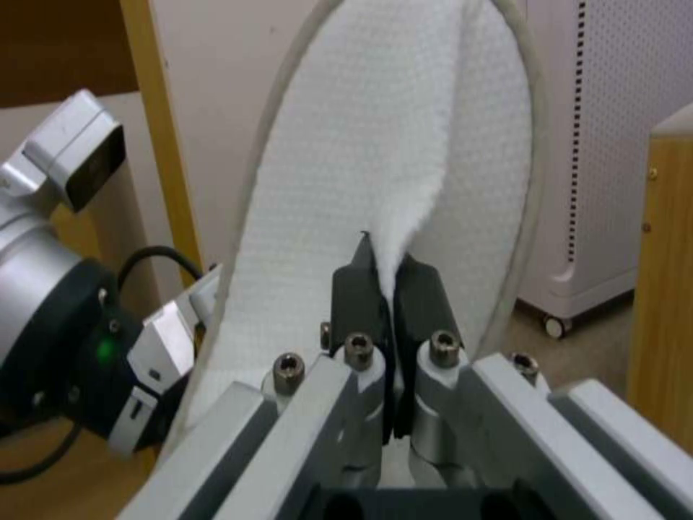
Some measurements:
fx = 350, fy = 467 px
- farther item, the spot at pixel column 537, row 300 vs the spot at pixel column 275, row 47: spot at pixel column 275, row 47
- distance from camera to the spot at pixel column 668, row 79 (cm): 80.1
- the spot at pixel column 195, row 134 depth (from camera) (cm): 100.8
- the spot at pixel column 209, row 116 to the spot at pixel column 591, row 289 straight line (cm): 107.3
